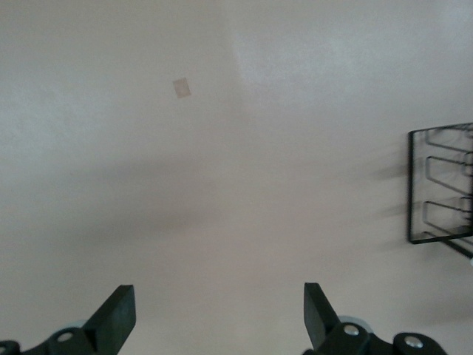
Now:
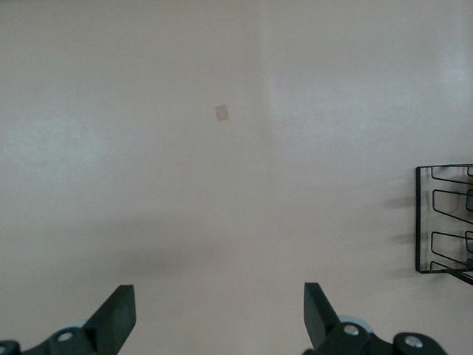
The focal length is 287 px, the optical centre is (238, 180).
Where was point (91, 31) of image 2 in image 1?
out of view
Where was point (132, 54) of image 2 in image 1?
[61, 22]
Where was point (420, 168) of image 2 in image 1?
[413, 133]
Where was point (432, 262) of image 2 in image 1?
[424, 233]
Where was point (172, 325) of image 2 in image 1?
[158, 318]
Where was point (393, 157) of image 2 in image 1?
[383, 123]
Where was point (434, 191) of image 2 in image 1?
[428, 158]
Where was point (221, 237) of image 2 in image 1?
[198, 227]
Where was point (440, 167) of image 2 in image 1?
[435, 130]
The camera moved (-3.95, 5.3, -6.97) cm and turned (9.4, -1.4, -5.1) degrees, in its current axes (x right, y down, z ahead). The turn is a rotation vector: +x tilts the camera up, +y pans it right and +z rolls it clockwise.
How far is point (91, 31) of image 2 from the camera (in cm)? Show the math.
Same point in image 1: out of view, so can't triangulate
Depth by eye ~ 56.2 cm
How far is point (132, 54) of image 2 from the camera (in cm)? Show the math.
Same point in image 1: (61, 22)
Lens distortion: small
Without the rotation = (61, 22) rotated by (-9.4, 1.4, 5.1) degrees = (95, 67)
Shift in x = 95 - 132 = -37 px
Pixels from centre = 95 - 238 = -143 px
Depth = (focal length * move right - pixels from centre * move ahead) / shift = (287 * (-3.95) - (-143) * (-6.97)) / (-37) = (-1133.65 - 996.71) / (-37) = -2130.36 / (-37) = 57.6 cm
